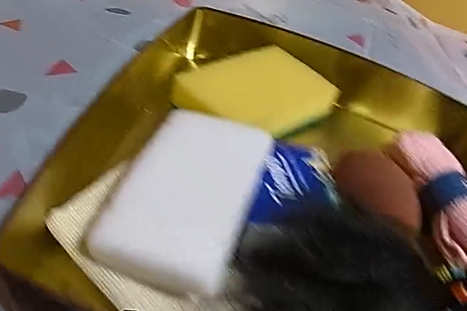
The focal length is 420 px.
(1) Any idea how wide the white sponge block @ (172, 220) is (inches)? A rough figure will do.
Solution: 2 inches
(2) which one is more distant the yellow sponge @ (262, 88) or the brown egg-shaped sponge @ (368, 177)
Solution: the yellow sponge
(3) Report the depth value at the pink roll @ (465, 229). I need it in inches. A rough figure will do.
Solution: 10 inches
